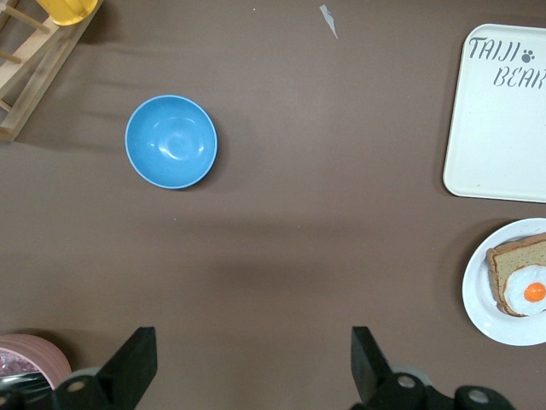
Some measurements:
How far does the camera sit from the spot at x=55, y=313 (cm)? No need to be exact. Leave out the unit.
Answer: 57
What distance is the spot at x=353, y=19 from the camera at (cm)? No need to be exact. Leave out the unit.
Answer: 50
camera to the spot at x=20, y=250 distance pls
In cm, please. No need to be exact. Leave out the unit.
Answer: 56
how far away is the spot at x=437, y=178 from the camera in this shot
In cm, please. No need to be exact. Leave out the unit.
Answer: 54
How do the spot at x=439, y=367 and the spot at x=492, y=61 compare, which is closer to the camera?
Answer: spot at x=492, y=61
how far between the spot at x=20, y=250 and the spot at x=437, y=178
In cm, please. No need to be exact. Leave out the unit.
Answer: 71
Distance between the spot at x=165, y=310 and the spot at x=353, y=19 please
In cm, please. No need to be exact. Leave out the unit.
Answer: 57
Work out how far the spot at x=165, y=310 is from the camera's viewpoint. In cm, please. No need to be exact. Leave out the unit.
Answer: 58
